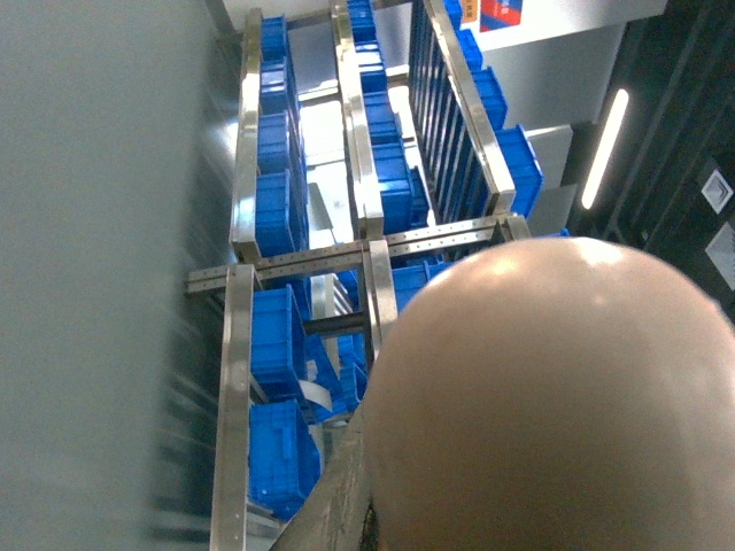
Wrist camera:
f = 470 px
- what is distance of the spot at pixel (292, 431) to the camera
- 163.4 cm.
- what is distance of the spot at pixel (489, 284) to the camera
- 7.1 cm.
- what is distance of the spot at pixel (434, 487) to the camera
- 6.5 cm.
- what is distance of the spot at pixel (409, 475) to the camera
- 6.8 cm.
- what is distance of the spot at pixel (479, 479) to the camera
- 6.1 cm.
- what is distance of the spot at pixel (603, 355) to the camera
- 6.1 cm.
